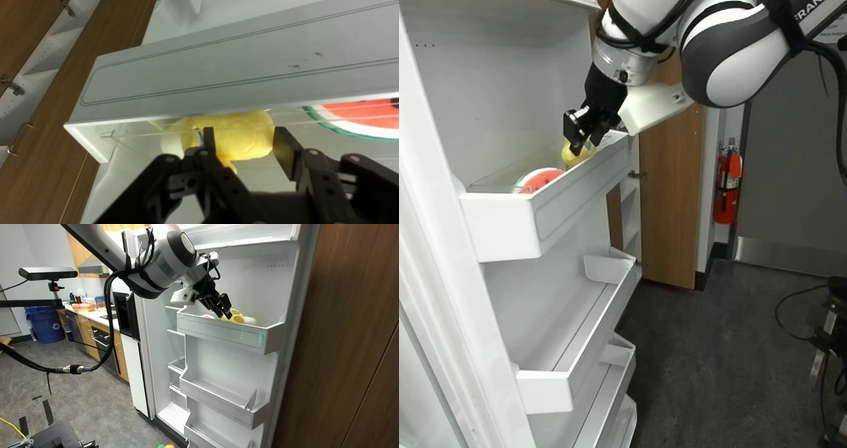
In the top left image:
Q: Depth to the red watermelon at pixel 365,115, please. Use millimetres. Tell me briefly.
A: From the viewpoint of this photo, the red watermelon at pixel 365,115 is 170 millimetres away.
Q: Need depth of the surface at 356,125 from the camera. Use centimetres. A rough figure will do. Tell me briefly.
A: The camera is separated from the surface at 356,125 by 18 centimetres.
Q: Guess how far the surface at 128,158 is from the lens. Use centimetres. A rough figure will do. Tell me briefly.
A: The surface at 128,158 is at a depth of 30 centimetres.
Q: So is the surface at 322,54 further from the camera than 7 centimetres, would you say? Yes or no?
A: Yes.
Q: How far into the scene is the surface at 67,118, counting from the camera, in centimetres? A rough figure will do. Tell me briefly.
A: The range from the camera to the surface at 67,118 is 78 centimetres.
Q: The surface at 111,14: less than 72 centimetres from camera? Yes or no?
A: No.
